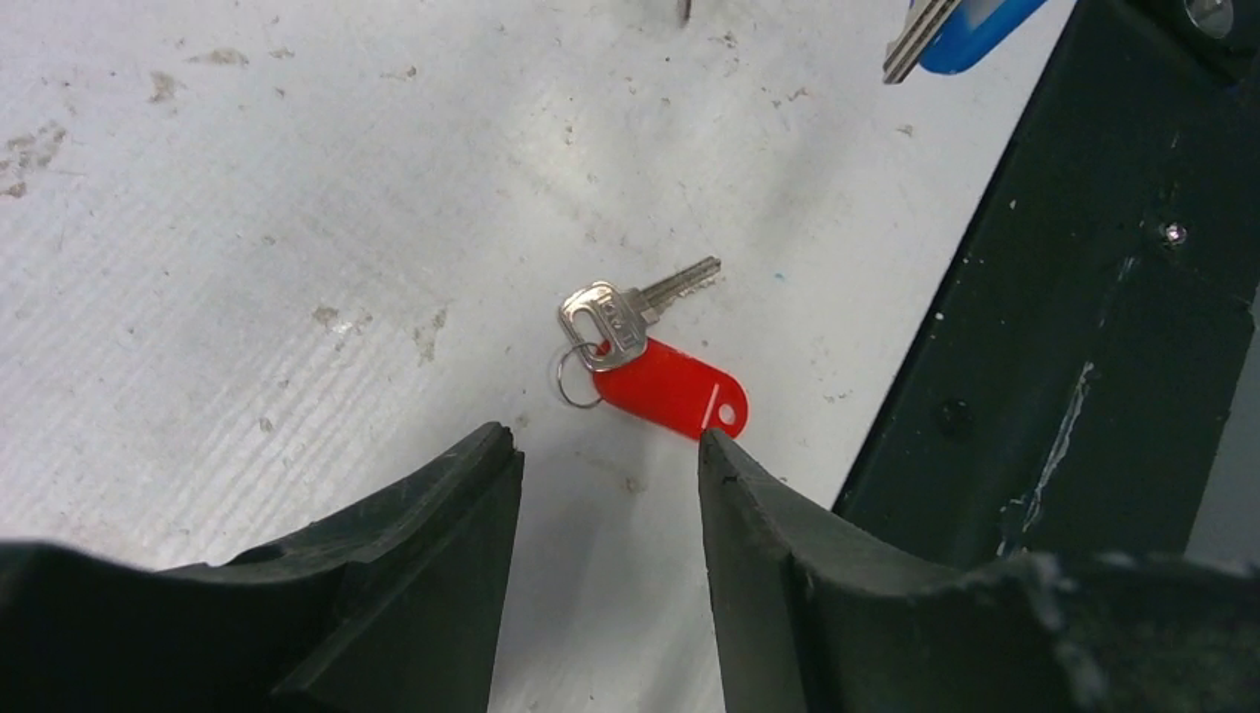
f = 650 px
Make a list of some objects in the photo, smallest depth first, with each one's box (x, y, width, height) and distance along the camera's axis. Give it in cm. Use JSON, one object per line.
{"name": "silver key", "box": [559, 257, 162, 114], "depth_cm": 18.4}
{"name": "red key tag", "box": [591, 339, 158, 101], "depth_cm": 18.5}

